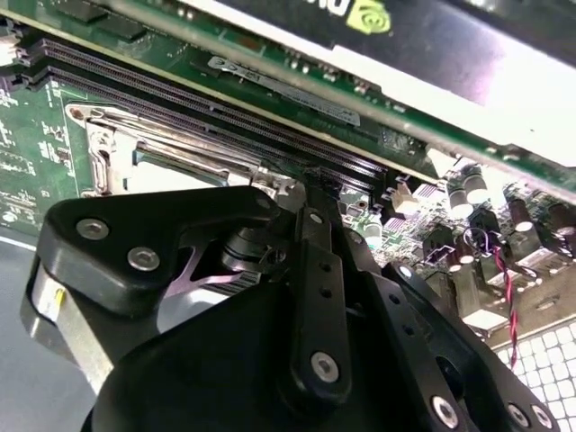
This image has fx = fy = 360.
Where along the depth axis is pixel (176, 117), counting from the camera? Give it in cm.
13.7 centimetres.
Camera-to-pixel (187, 272) range? Give it in cm.
9.6 centimetres.
If I'm looking through this camera, how far away is pixel (225, 174)? Give it in cm.
15.5 centimetres.
dist pixel (176, 117) to pixel (427, 225)? Give it in cm.
11.8 centimetres.
Is pixel (485, 390) or pixel (98, 175) the nearer one?
Pixel (485, 390).
Please estimate how far pixel (187, 272) lies from pixel (485, 390). Give it in cm.
7.8 centimetres.
Estimate the camera's range to pixel (427, 225). Give it in cm.
16.4 centimetres.
